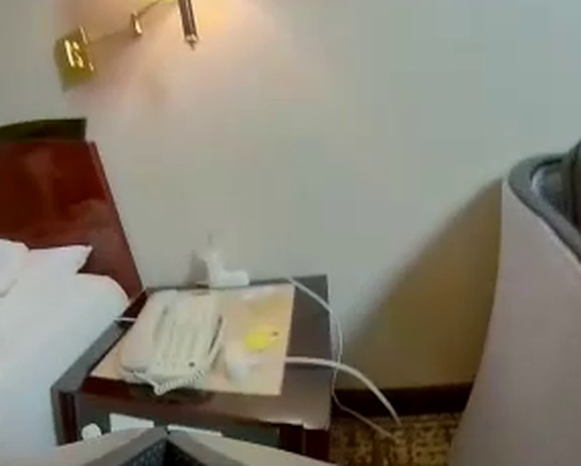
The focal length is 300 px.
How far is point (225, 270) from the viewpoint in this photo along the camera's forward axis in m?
0.766

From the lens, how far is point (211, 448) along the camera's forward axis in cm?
8.1

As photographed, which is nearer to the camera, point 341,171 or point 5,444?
point 5,444

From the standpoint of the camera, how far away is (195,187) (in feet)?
2.348

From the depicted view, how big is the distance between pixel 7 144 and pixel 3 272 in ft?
1.476

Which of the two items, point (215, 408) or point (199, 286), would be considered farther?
point (199, 286)

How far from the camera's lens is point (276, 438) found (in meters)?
0.360

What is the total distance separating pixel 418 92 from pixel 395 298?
1.504 ft

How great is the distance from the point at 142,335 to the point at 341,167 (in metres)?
0.528

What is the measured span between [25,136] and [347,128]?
86.5cm

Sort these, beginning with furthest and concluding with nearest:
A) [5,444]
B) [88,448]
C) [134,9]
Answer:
1. [134,9]
2. [5,444]
3. [88,448]

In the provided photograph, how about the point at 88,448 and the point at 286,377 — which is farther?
the point at 286,377

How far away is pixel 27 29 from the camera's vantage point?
0.561 metres

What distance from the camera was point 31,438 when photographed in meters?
0.356

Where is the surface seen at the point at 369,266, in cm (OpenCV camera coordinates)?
(18.7, 7.6, 76.6)

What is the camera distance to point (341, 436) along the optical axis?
33.53 inches

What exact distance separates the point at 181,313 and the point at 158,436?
51.0 centimetres

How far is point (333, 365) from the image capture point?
1.587ft

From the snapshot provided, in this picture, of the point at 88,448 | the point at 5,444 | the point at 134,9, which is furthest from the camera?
the point at 134,9

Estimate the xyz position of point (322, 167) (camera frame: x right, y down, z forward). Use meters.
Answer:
(0.072, -0.140, 0.693)

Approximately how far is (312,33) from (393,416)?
102.4 centimetres

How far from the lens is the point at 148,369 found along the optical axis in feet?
1.401

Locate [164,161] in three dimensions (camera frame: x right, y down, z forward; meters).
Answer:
(-0.289, -0.182, 0.695)
